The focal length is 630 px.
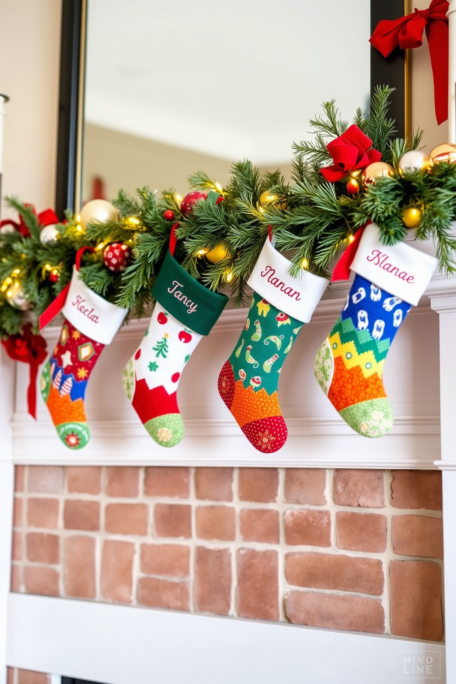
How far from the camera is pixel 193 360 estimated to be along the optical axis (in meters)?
1.55

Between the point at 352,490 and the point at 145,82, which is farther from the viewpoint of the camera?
the point at 145,82

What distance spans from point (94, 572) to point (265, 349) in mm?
854

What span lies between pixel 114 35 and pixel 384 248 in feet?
3.70

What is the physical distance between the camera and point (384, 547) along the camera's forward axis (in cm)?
129

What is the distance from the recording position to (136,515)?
1603mm

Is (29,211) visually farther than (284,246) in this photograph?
Yes

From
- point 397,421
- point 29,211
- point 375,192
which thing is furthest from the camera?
point 29,211

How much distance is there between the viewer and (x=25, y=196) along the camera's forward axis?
6.22 ft

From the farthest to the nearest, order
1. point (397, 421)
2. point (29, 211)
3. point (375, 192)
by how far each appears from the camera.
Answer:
1. point (29, 211)
2. point (397, 421)
3. point (375, 192)

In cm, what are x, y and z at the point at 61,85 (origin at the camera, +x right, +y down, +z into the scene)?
(-48, -74, 181)

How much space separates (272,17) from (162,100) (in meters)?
0.36

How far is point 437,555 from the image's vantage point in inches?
48.4

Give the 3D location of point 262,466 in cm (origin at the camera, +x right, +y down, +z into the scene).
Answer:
(8, 28, 142)

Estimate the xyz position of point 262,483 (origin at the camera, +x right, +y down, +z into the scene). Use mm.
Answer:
(80, 327, 1442)

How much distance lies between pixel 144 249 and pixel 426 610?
3.05ft

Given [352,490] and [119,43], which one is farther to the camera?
[119,43]

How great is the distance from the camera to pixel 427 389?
1.26 metres

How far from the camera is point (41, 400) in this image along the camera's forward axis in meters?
1.76

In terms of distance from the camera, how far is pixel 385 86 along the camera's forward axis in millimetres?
1245

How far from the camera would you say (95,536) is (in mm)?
1659

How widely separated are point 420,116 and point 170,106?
673 millimetres

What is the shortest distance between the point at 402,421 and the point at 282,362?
0.28m
